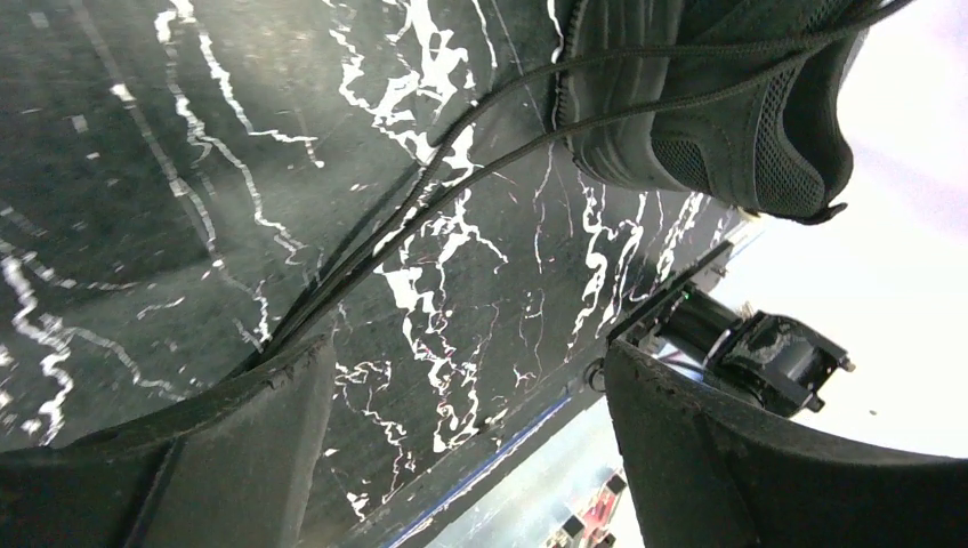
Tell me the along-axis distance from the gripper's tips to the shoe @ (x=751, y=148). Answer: 7.1 cm.
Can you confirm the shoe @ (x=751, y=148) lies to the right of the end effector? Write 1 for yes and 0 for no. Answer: 1
